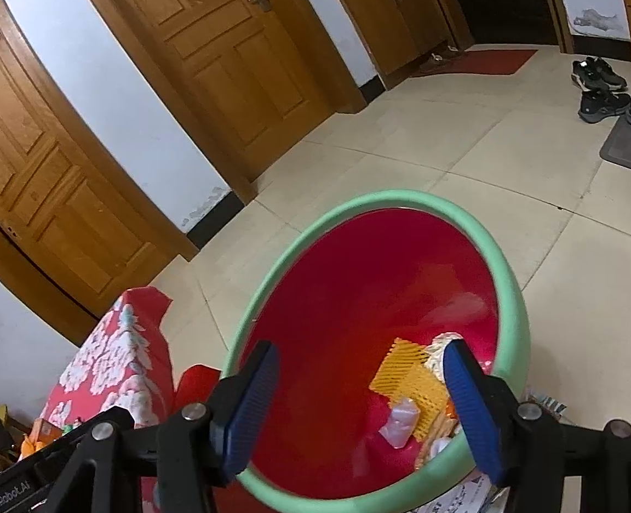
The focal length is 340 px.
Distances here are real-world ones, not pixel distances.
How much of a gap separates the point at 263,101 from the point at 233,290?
1.193 metres

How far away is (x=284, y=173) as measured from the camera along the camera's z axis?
1.860 metres

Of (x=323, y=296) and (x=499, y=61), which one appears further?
(x=499, y=61)

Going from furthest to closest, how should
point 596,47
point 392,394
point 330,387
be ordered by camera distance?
point 596,47 > point 392,394 > point 330,387

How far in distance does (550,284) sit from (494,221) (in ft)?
0.901

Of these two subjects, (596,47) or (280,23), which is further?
(280,23)

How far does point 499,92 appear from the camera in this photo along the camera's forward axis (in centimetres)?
130.0

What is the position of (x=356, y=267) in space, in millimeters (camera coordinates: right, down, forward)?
(40, 11, 327)

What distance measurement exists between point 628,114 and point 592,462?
1.341 metres

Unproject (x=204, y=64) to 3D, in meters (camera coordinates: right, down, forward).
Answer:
(-0.660, -1.074, 1.612)

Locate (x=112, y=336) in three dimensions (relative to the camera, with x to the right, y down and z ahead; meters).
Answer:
(-0.290, 0.109, 0.402)

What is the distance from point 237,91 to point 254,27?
427 mm

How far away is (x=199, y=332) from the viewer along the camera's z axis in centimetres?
130.3

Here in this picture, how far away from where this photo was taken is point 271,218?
5.211ft

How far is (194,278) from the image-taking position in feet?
5.345

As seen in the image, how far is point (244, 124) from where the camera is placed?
1.871 m

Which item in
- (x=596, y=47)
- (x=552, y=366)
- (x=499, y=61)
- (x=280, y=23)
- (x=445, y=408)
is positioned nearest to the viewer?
(x=445, y=408)

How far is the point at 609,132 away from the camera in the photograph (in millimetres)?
780

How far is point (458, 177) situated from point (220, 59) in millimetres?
1482

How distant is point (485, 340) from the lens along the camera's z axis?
0.355 meters

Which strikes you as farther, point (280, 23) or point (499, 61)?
point (280, 23)

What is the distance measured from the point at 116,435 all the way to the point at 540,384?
70.6cm

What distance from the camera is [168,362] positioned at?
430mm
